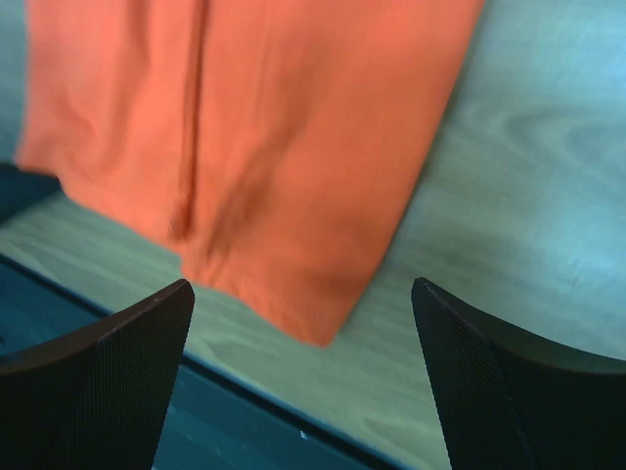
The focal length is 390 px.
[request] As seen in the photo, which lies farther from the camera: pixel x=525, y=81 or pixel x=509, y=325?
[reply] Pixel x=525, y=81 is deeper.
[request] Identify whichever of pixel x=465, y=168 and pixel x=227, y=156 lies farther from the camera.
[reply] Pixel x=227, y=156.
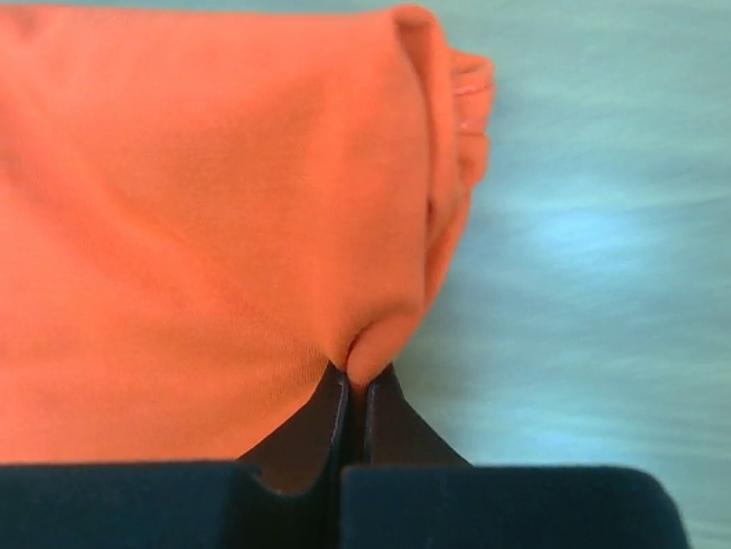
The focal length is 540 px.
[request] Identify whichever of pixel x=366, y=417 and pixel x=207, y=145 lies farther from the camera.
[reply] Pixel x=207, y=145.
